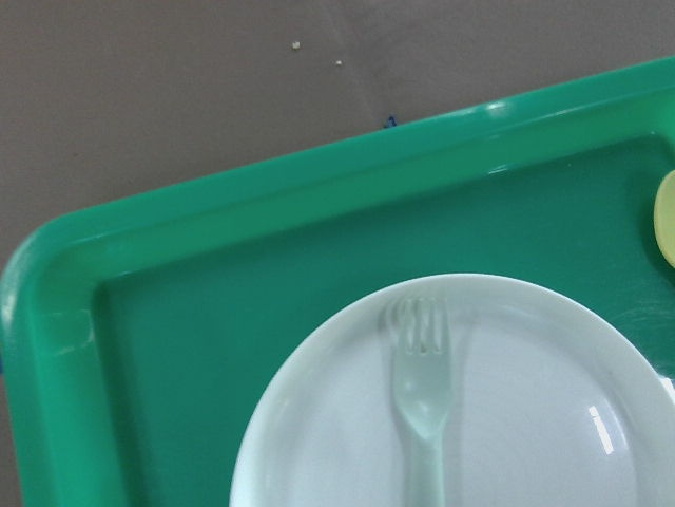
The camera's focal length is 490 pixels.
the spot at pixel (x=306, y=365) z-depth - 8 inches
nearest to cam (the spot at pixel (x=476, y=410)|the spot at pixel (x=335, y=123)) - the spot at pixel (x=476, y=410)
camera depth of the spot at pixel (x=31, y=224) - 9 inches
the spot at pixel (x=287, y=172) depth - 8 inches
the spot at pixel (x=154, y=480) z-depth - 8 inches
